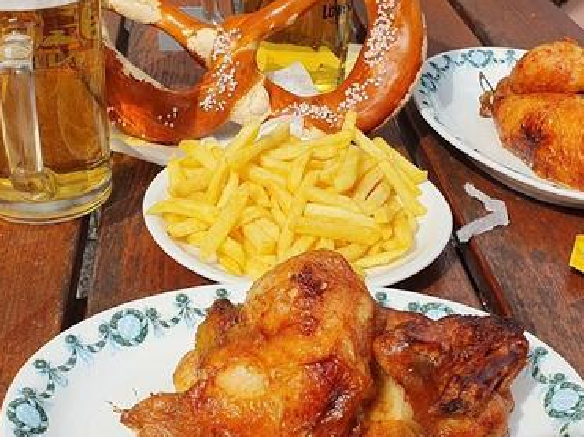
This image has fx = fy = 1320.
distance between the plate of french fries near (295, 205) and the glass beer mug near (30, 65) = 16.3 cm.
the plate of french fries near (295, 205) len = 17.1 cm.
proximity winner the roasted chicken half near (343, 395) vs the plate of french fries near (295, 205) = The roasted chicken half.
